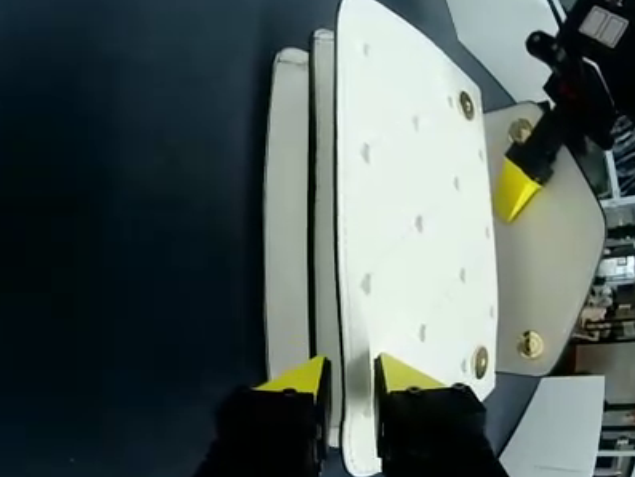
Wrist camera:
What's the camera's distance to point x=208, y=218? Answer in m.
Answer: 0.135 meters from the camera.
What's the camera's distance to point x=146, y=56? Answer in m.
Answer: 0.117 meters from the camera.
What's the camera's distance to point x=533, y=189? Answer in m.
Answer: 0.188 meters from the camera.
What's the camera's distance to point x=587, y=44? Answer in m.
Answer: 0.127 meters from the camera.
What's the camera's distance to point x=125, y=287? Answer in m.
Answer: 0.109 meters from the camera.
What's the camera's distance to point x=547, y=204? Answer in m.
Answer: 0.183 meters from the camera.
